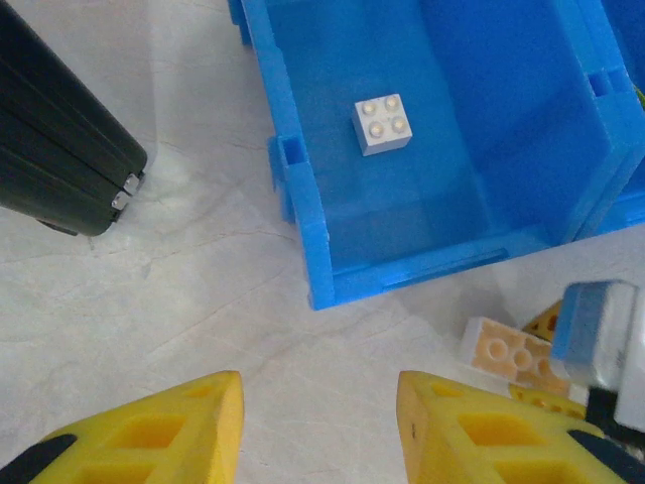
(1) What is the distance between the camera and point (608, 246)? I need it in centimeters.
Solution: around 28.4 centimetres
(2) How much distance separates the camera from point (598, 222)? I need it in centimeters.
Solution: around 21.4 centimetres
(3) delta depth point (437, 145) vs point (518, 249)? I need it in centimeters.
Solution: around 6.3 centimetres
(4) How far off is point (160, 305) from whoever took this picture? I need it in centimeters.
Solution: around 25.6 centimetres
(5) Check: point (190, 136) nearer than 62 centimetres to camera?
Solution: yes
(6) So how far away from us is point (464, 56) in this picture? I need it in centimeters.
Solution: around 26.4 centimetres
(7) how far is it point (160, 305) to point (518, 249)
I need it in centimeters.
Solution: around 22.0 centimetres
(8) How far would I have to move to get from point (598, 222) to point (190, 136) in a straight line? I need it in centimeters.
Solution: around 25.7 centimetres
